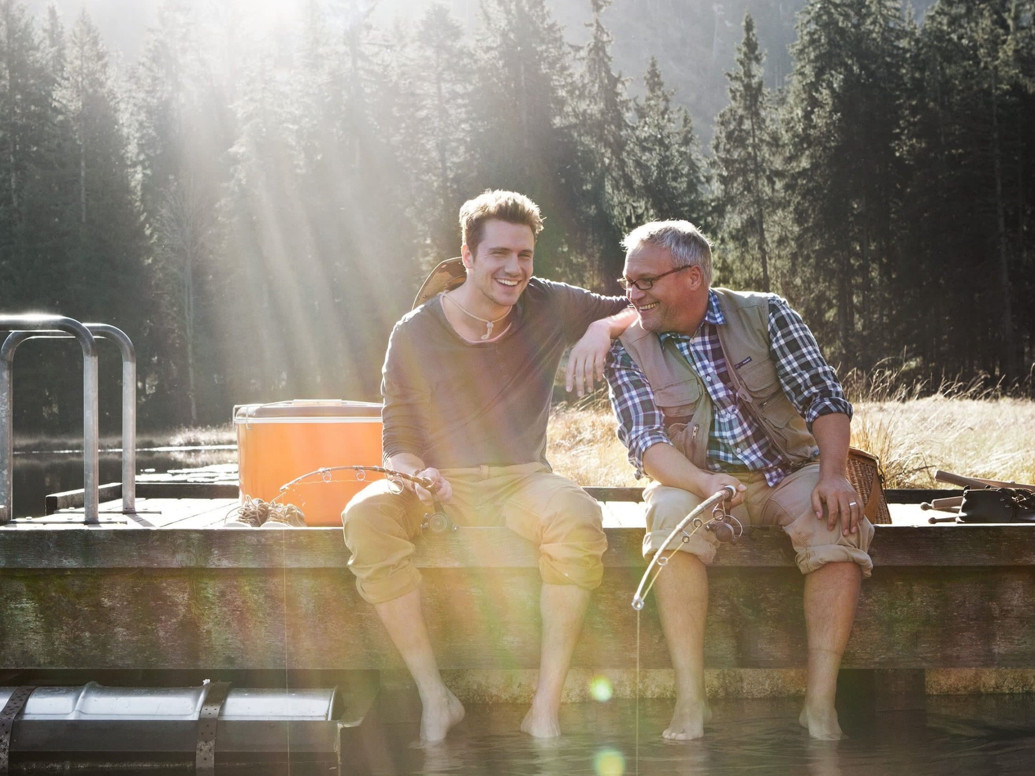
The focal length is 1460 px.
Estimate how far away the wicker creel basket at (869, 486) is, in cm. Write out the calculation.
Edges: (859, 449), (876, 524)
True size: about 25.1 cm
Apparent size = sqrt((876 - 859)^2 + (524 - 449)^2) = 77 px
Depth = focal length * true size / apparent size = 1460 * 25.1 / 77 = 475.9 cm
